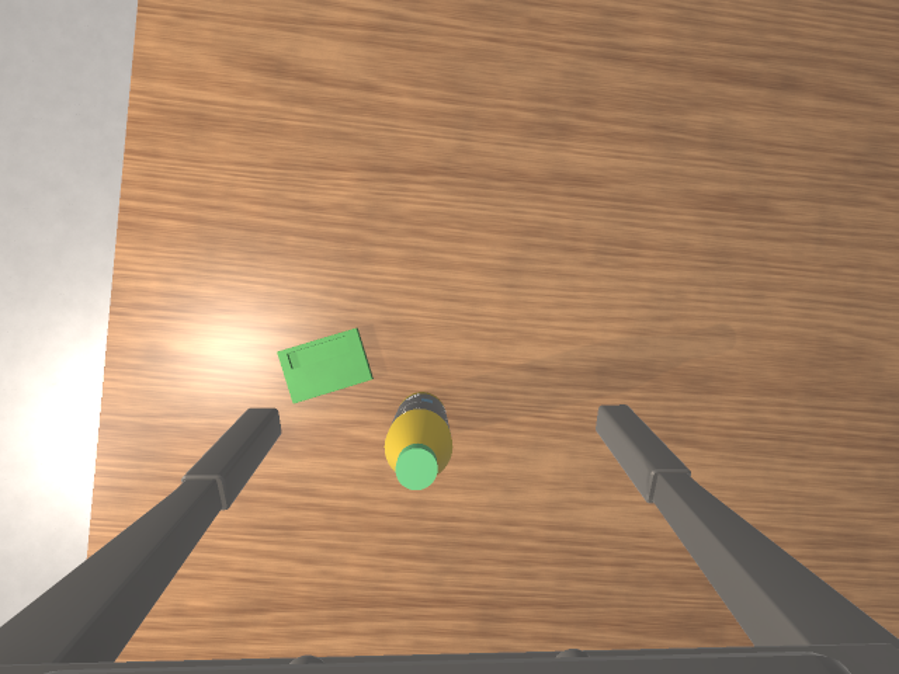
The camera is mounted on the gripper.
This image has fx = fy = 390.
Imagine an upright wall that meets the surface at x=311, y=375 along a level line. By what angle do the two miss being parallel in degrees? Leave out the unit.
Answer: 90
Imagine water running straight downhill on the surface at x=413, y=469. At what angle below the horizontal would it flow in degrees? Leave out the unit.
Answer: 0
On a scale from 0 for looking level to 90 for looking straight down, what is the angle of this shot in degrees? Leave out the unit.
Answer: 87
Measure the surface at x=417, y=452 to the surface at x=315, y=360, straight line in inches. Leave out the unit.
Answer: 9
